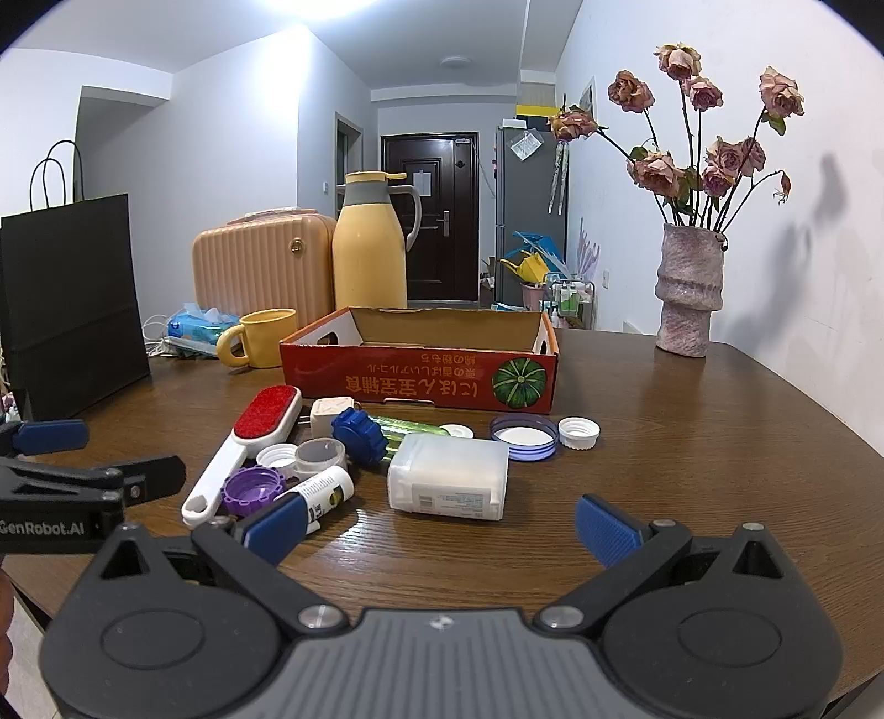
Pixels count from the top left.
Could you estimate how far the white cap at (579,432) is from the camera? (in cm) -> It's roughly 37.9 centimetres from the lens.
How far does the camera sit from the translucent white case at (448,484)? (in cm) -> I'd estimate 27.6 centimetres.
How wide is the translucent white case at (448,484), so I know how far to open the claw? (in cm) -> 8.3 centimetres, roughly.
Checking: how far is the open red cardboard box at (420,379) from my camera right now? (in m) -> Estimated at 0.452 metres.
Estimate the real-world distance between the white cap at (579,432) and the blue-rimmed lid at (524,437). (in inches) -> Approximately 2.1 inches.
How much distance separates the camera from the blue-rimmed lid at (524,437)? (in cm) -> Looks like 39.5 centimetres.
